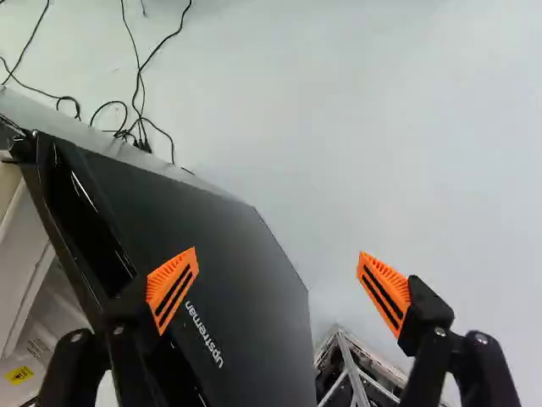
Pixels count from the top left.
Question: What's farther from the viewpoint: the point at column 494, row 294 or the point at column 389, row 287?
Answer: The point at column 494, row 294.

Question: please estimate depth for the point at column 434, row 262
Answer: Roughly 857 millimetres.

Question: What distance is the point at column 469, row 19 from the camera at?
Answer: Roughly 901 millimetres.

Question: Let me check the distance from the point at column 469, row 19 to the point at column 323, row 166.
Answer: Roughly 992 millimetres.

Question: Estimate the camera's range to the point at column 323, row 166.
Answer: Roughly 939 millimetres.

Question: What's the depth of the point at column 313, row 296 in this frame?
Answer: Roughly 905 millimetres.

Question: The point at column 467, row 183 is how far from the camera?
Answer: Roughly 860 millimetres.

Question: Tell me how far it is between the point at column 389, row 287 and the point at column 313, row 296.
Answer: Roughly 842 millimetres.

